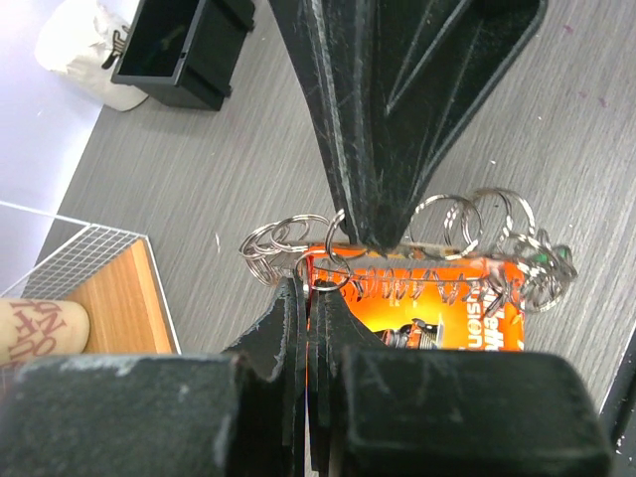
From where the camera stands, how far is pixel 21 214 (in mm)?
574

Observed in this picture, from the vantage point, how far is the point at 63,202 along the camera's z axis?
0.60 meters

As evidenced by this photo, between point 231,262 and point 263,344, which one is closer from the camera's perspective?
point 263,344

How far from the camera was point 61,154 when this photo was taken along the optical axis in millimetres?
594

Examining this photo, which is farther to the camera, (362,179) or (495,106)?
(495,106)

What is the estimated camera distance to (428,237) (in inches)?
13.25

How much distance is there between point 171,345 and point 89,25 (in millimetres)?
390

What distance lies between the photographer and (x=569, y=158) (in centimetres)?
30.0

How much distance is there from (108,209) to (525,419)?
600 mm

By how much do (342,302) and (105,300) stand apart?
1.531ft

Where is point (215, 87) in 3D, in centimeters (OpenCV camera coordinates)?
(-12.3, -18.1, 45.9)

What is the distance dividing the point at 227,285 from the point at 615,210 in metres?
0.35

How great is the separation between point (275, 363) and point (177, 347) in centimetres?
40.2

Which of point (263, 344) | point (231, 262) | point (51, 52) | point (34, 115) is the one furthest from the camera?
point (34, 115)

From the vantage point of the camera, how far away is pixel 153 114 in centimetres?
54.0

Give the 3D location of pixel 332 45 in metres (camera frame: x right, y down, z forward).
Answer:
(0.003, -0.044, 0.088)

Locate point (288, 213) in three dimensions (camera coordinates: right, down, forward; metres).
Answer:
(-0.031, -0.029, 0.405)

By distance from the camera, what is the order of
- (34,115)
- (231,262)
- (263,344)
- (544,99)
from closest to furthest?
(263,344) < (544,99) < (231,262) < (34,115)

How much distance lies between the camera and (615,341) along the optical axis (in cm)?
26.6

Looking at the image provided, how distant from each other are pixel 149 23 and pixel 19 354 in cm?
41.9

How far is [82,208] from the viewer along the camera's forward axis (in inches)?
22.43

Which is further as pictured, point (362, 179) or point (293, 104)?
point (293, 104)

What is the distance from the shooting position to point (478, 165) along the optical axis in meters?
0.33
